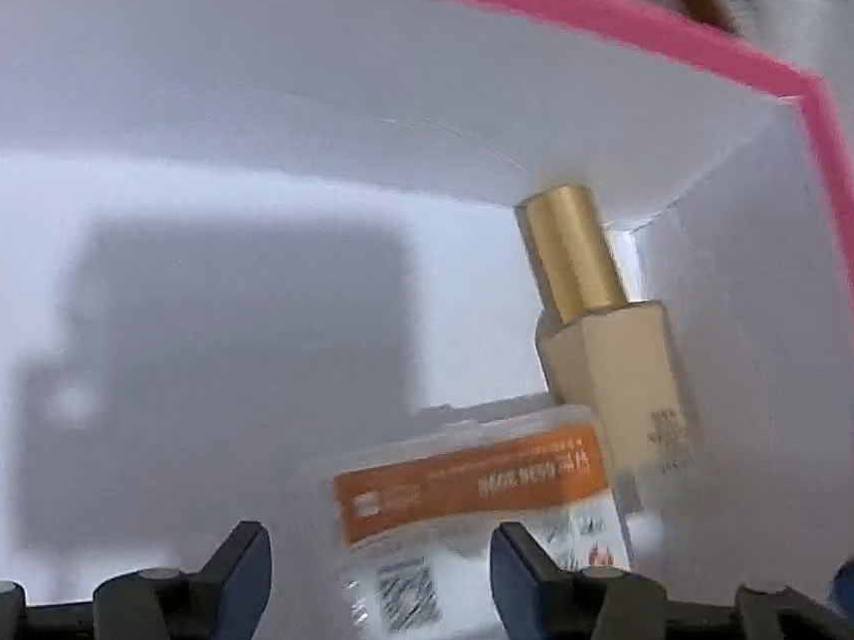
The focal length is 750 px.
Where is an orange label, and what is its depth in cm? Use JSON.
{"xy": [553, 467], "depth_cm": 20.2}
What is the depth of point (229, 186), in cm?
23.7
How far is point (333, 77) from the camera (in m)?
0.195
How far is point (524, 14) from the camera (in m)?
0.170
